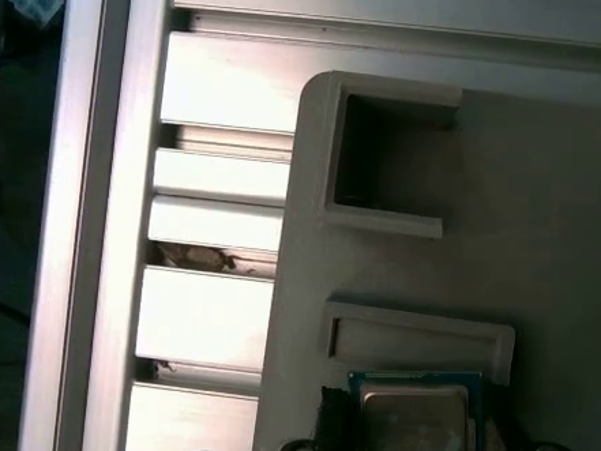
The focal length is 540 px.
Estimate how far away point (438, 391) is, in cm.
14.1
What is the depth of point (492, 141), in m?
0.172
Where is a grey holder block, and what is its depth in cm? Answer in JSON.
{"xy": [365, 337], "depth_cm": 16.3}
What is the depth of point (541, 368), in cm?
17.0
